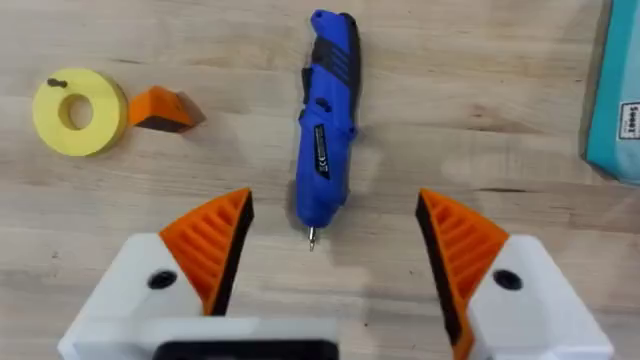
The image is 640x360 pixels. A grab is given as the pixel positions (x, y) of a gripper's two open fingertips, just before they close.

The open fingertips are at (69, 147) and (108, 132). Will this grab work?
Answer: No

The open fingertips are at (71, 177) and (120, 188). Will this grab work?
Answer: No

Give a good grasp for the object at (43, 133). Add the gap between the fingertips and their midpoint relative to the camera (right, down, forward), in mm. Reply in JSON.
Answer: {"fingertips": [[82, 111], [91, 60]], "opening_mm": 53, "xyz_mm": [-242, -91, 373]}

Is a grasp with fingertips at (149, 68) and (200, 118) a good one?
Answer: No

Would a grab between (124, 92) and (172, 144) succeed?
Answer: Yes

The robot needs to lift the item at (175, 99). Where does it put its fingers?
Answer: [[135, 68], [173, 147]]

